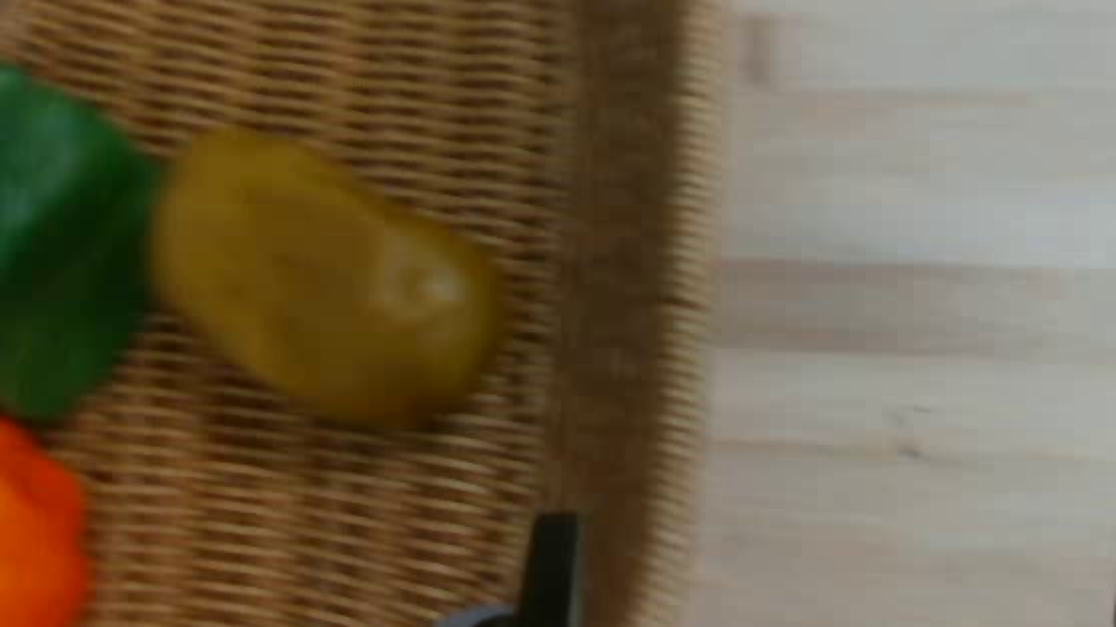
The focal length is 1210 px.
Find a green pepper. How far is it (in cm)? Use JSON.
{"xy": [61, 245], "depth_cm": 29.3}
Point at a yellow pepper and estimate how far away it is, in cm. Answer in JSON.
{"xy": [321, 279], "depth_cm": 27.7}
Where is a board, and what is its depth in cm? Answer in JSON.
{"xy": [982, 253], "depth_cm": 31.1}
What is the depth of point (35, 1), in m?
0.355
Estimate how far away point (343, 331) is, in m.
0.276
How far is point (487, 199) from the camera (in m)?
0.325
